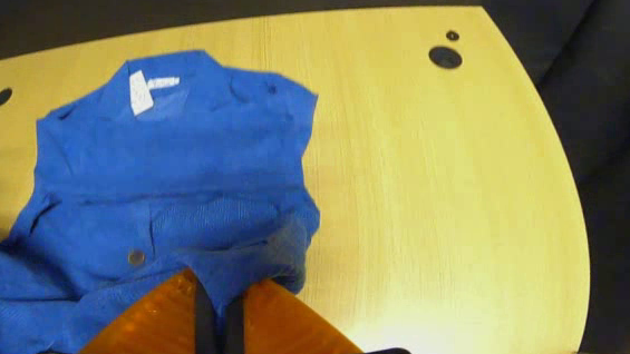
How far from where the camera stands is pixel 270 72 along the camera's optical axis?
502 millimetres

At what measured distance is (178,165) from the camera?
0.425m

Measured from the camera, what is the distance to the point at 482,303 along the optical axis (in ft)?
1.143

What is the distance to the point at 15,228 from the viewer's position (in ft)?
1.220

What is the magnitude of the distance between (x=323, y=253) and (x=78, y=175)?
13.79 inches

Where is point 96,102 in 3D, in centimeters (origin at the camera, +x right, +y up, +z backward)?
(-35.4, 13.2, -49.4)

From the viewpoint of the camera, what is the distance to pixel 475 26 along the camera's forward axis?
0.572m

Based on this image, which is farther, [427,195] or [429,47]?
[429,47]

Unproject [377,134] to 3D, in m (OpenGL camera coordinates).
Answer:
(0.083, 0.060, -0.464)

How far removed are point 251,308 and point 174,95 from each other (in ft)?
1.544

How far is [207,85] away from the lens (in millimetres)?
499

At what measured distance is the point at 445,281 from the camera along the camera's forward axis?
0.365 m

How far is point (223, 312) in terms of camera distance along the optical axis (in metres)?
0.112

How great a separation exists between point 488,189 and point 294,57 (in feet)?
1.199

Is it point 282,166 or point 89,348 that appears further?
point 282,166

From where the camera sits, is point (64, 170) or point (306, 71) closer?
point (64, 170)

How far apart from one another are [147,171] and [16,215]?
0.238 metres
